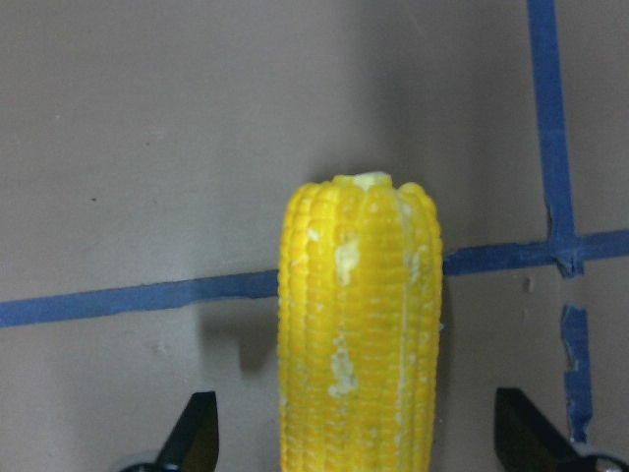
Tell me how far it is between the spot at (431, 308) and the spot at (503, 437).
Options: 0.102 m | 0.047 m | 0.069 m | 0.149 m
0.047 m

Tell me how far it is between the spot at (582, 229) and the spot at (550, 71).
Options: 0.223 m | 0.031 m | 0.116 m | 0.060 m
0.060 m

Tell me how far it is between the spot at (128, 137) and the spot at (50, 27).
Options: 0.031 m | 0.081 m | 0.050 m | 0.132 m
0.050 m

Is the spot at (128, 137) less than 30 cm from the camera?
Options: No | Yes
Yes

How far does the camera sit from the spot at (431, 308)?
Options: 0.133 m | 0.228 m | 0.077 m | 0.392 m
0.133 m

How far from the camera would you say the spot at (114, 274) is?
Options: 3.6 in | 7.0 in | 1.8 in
7.0 in

